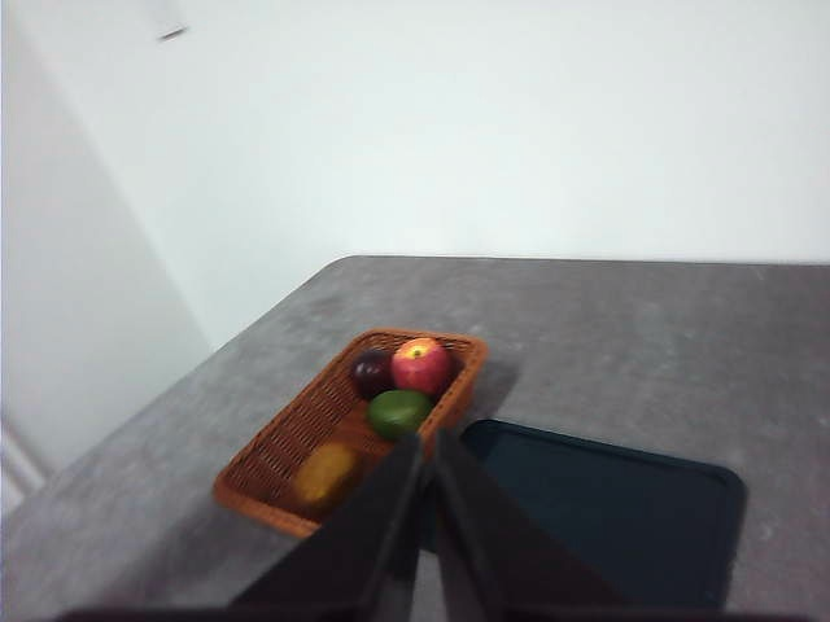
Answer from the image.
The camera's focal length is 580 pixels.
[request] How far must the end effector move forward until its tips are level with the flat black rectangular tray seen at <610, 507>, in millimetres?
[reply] 304
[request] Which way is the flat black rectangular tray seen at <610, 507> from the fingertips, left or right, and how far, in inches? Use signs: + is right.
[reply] 6.2
